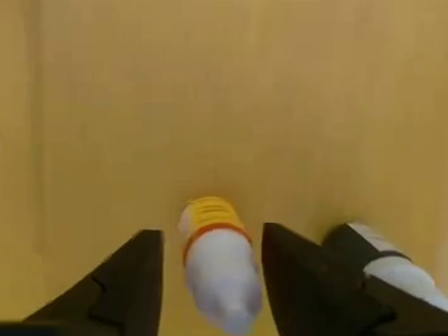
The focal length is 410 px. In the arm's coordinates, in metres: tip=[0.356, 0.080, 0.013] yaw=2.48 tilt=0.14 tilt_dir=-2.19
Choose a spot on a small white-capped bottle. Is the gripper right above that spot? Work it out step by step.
Small white-capped bottle: at (220, 269)
Spot straight below the gripper: (213, 238)
Gap right in the picture ~ -0.001 m
Gap up in the picture ~ 0.001 m
Picture right, in the arm's axes = (cos(yaw), sin(yaw)) = (cos(2.48), sin(2.48)) = (-0.789, 0.614)
Picture up, in the arm's axes = (-sin(yaw), cos(yaw)) = (-0.614, -0.789)
Move = gap right * picture right + gap up * picture up = -0.001 * (-0.789, 0.614) + 0.001 * (-0.614, -0.789) = (0.000, -0.001) m
New position = tip + move = (0.356, 0.080) + (0.000, -0.001) = (0.356, 0.079) m
Distance to move = sqrt(0.000**2 + (-0.001)**2) = 0.001 m
Lined up (within 0.02 m)? 0.001 < 0.02, so yes
